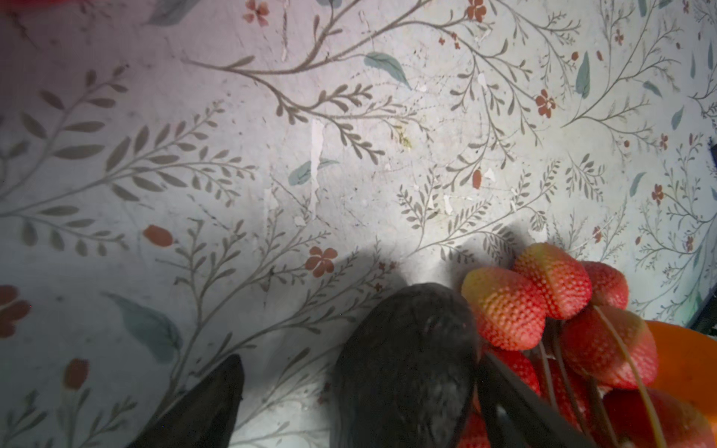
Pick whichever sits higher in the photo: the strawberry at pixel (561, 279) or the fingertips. The strawberry at pixel (561, 279) is higher in the photo.
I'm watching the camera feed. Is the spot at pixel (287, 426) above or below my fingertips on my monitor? The spot at pixel (287, 426) appears below the fingertips in the image.
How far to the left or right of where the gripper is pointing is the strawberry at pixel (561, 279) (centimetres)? Close to 10.4 centimetres right.
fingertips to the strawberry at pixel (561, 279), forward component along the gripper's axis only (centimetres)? About 4.0 centimetres.
